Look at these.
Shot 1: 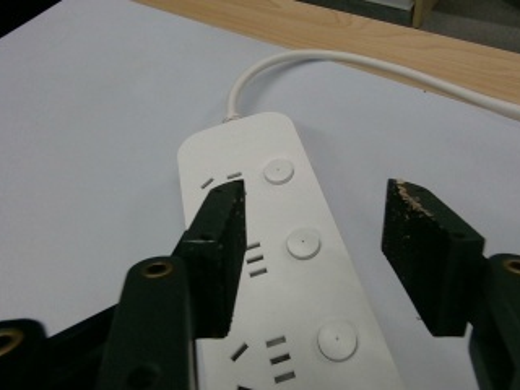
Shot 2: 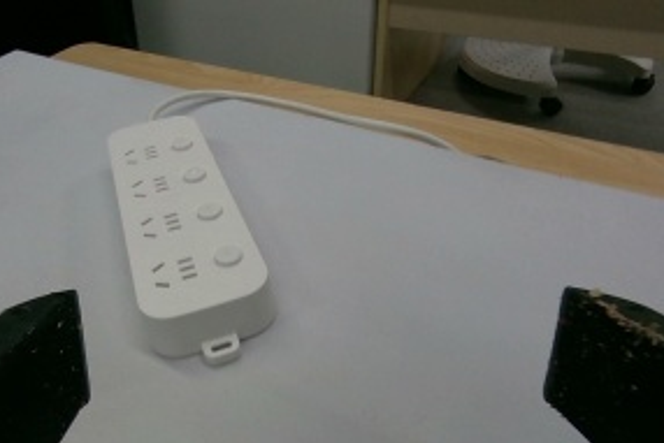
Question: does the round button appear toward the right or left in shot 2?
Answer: left

